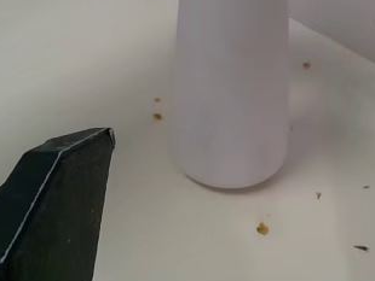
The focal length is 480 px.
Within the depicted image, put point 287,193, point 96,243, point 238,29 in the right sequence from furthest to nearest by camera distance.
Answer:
1. point 287,193
2. point 238,29
3. point 96,243

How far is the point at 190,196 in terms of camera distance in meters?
0.304

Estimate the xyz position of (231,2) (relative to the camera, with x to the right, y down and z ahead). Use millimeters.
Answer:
(22, -68, 230)

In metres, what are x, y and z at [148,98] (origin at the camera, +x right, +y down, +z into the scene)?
(-0.031, -0.034, 0.381)

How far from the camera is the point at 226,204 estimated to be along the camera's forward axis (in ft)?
0.980

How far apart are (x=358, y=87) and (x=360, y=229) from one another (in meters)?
0.149

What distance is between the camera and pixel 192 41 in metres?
0.253

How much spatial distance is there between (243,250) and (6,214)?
0.723 ft

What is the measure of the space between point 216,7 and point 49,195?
18.2cm

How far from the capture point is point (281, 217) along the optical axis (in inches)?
11.46

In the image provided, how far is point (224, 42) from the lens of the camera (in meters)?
0.242

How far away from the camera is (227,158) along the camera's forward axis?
11.29 inches

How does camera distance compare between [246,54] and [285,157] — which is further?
[285,157]

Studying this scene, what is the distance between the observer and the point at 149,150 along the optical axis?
1.099 ft

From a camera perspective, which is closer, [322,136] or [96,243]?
[96,243]

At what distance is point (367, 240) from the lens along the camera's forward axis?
27.7 cm

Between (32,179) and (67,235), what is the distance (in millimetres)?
11
